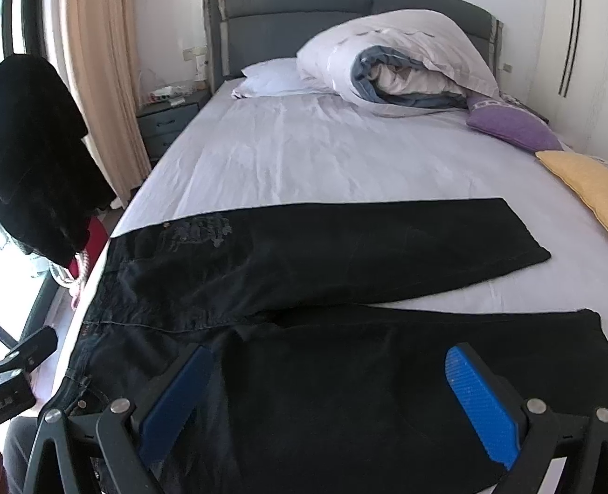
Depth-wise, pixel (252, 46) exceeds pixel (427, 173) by 92.3 cm.
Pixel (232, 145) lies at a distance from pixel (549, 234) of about 79.4 cm.
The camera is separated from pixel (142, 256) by 40.8 cm.
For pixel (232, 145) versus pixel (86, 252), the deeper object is pixel (86, 252).
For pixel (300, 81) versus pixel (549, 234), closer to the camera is pixel (549, 234).
